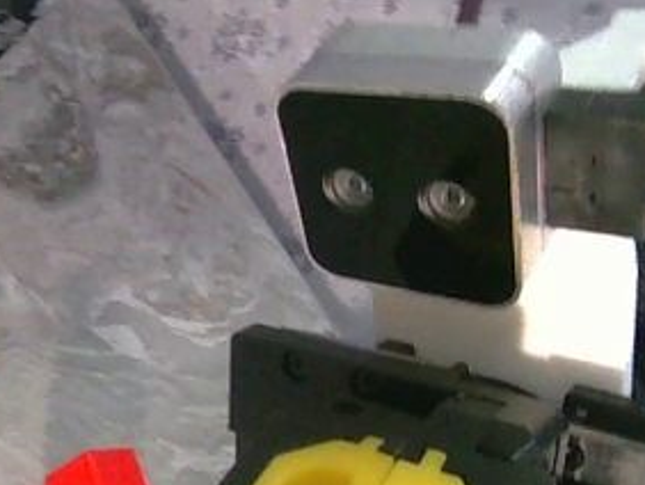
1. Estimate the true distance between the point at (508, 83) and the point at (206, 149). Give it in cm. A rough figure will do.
approximately 54cm
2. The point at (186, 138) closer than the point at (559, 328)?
no
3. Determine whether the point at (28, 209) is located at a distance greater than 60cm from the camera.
no
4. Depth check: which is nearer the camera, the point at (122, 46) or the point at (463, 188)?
the point at (463, 188)
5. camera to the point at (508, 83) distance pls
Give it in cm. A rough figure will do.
approximately 14cm
